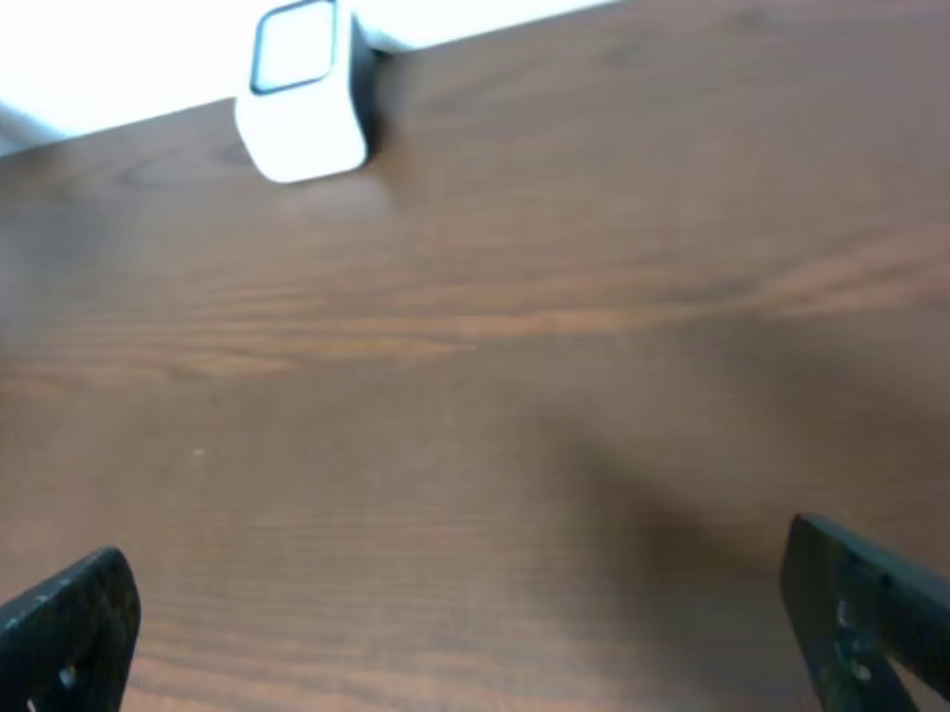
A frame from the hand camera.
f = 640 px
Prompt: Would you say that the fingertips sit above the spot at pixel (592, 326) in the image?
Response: No.

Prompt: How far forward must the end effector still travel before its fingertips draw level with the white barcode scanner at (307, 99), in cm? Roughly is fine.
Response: That'd be 40 centimetres.

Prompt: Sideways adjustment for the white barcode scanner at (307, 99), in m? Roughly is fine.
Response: Approximately 0.09 metres left.

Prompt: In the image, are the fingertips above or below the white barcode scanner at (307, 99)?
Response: In the image, the fingertips are below the white barcode scanner at (307, 99).

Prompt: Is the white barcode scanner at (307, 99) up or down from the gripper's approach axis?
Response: Move the gripper up.

